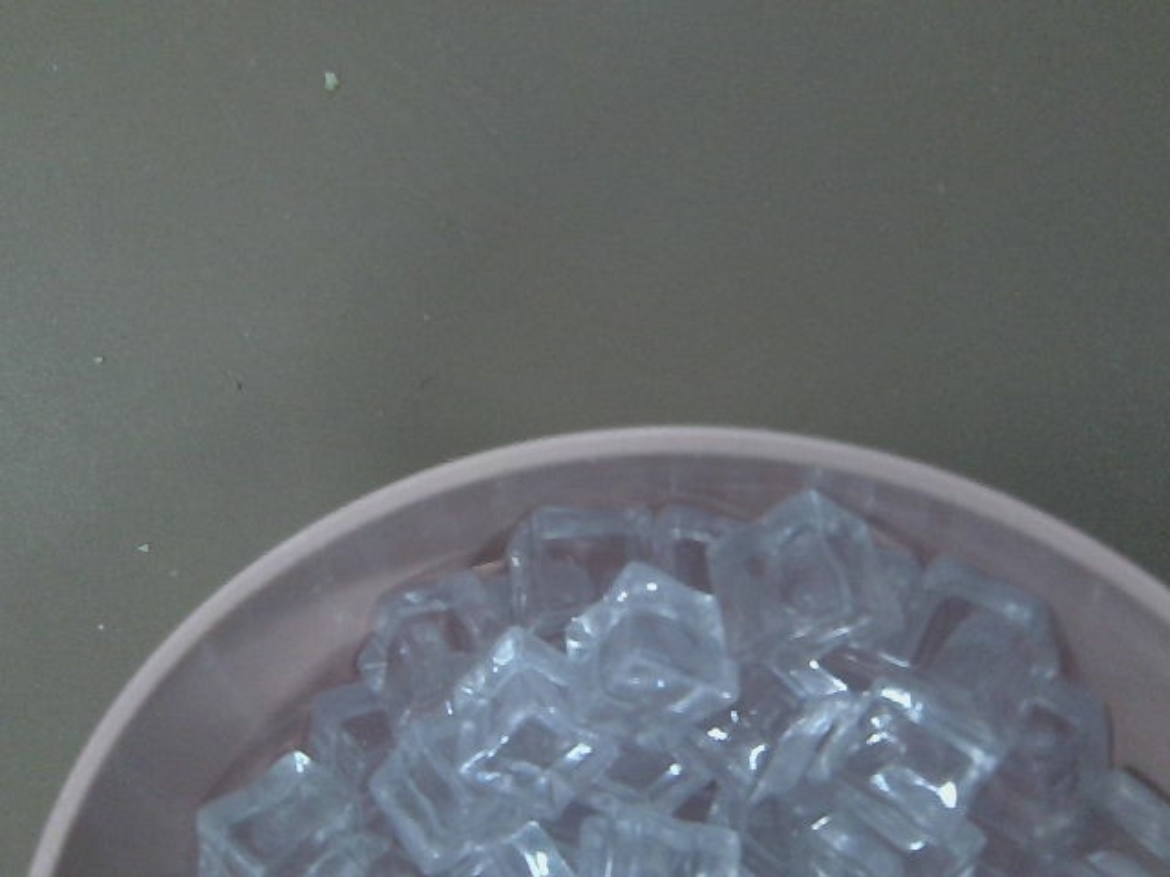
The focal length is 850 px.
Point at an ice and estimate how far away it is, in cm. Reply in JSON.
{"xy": [648, 647], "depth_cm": 15.2}
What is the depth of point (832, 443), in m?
0.20
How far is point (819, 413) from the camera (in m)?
0.20
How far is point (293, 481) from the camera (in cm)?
21.7
